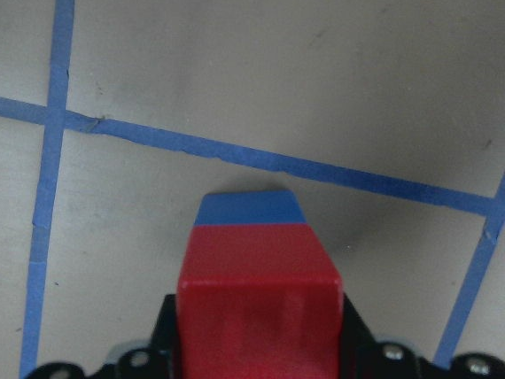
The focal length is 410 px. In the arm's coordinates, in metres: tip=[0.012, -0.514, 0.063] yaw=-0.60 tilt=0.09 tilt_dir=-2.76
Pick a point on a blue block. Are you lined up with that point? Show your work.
Blue block: pixel (249, 208)
Going straight down, the gripper lands at: (254, 317)
Gap right in the image ≈ -0.002 m
Gap up in the image ≈ 0.034 m
Image right, in the arm's axes = (cos(yaw), sin(yaw)) = (cos(-0.60), sin(-0.60)) = (0.825, -0.565)
Image up, in the arm's axes = (-sin(yaw), cos(yaw)) = (0.565, 0.825)
Move = gap right × image right + gap up × image up = -0.002 × (0.825, -0.565) + 0.034 × (0.565, 0.825) = (0.018, 0.029) m
Goal = tip + move = (0.012, -0.514) + (0.018, 0.029) = (0.030, -0.485) m
Length of the move = √(0.018² + 0.029²) = 0.034 m
Lined up (within 0.02 m)? 0.034 ≥ 0.02, so no
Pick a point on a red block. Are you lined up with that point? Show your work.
Red block: pixel (262, 295)
Going straight down, the gripper lands at: (254, 317)
Gap right in the image ≈ 0.002 m
Gap up in the image ≈ 0.028 m
Image right, in the arm's axes = (cos(yaw), sin(yaw)) = (cos(-0.60), sin(-0.60)) = (0.825, -0.565)
Image up, in the arm's axes = (-sin(yaw), cos(yaw)) = (0.565, 0.825)
Move = gap right × image right + gap up × image up = 0.002 × (0.825, -0.565) + 0.028 × (0.565, 0.825) = (0.017, 0.022) m
Goal = tip + move = (0.012, -0.514) + (0.017, 0.022) = (0.029, -0.492) m
Length of the move = √(0.017² + 0.022²) = 0.028 m
Lined up (within 0.02 m)? 0.028 ≥ 0.02, so no
